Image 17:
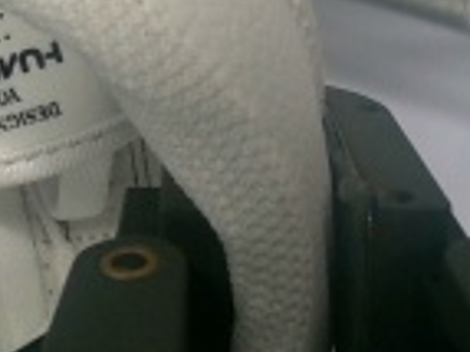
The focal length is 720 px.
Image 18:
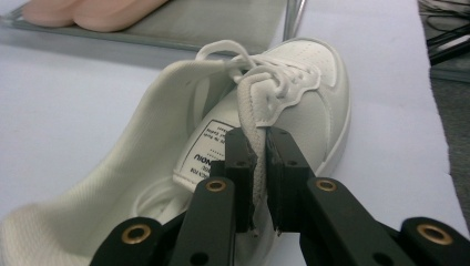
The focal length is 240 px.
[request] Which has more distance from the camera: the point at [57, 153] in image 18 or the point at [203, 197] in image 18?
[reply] The point at [57, 153] in image 18.
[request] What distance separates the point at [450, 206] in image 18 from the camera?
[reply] ~18.3 cm.
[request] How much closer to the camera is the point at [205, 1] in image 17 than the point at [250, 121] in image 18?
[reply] 3.9 cm.
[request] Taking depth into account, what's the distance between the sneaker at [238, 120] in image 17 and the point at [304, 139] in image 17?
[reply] ~1.0 cm.
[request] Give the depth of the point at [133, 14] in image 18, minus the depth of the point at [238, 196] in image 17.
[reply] 27.6 cm.
